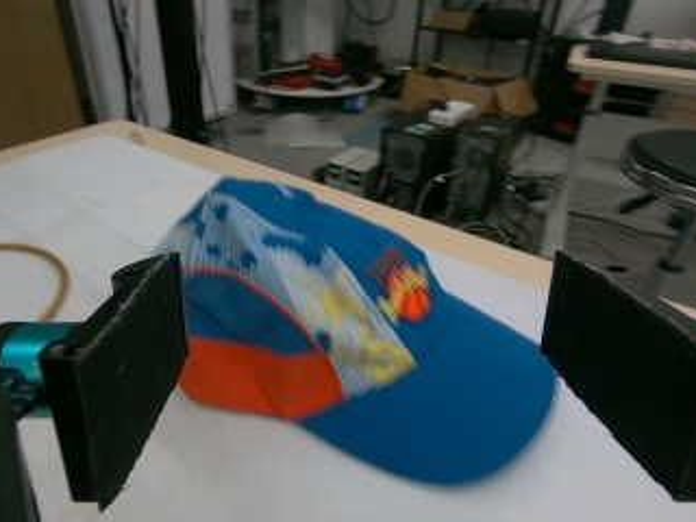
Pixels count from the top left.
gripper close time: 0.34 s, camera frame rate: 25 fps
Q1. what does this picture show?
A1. a robot gripper's view of a colorful cap on a white table in a messy workshop-like room.

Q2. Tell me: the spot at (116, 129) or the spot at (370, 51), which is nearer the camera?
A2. The spot at (116, 129) is nearer.

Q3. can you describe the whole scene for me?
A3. a blue baseball cap with orange, white and yellow patches sits on a white tabletop with a light wooden edge, between two black gripper fingers. behind the table is a cluttered room with black computer-like boxes, cables and an open cardboard box on the floor. a round black stool stands off to the right.

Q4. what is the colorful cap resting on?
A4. a white tabletop

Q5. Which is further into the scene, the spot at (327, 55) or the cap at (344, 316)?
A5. Farther: the spot at (327, 55)

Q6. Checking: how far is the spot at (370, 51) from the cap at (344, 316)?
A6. Around 3.25 meters.

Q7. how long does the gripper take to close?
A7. the gripper takes 0.34 s to close.

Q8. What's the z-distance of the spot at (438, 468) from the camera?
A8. Close to 0.24 meters.

